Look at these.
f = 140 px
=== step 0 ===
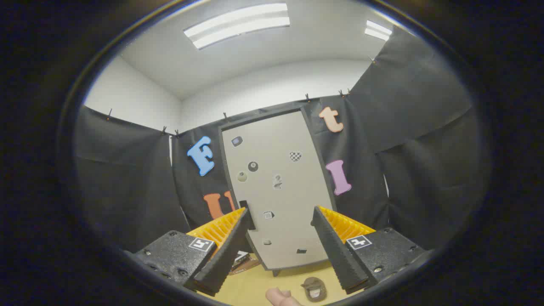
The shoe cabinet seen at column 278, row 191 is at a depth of 49.7 cm.
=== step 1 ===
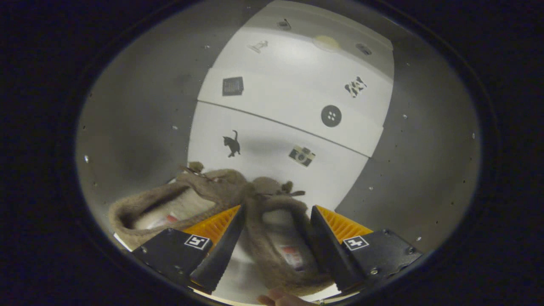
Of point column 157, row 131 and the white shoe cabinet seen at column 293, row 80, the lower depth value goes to point column 157, row 131.
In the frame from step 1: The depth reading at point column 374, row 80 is 18.1 cm.
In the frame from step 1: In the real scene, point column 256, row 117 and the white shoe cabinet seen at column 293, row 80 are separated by 9.4 cm, point to point.
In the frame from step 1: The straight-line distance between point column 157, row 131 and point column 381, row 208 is 35.1 cm.
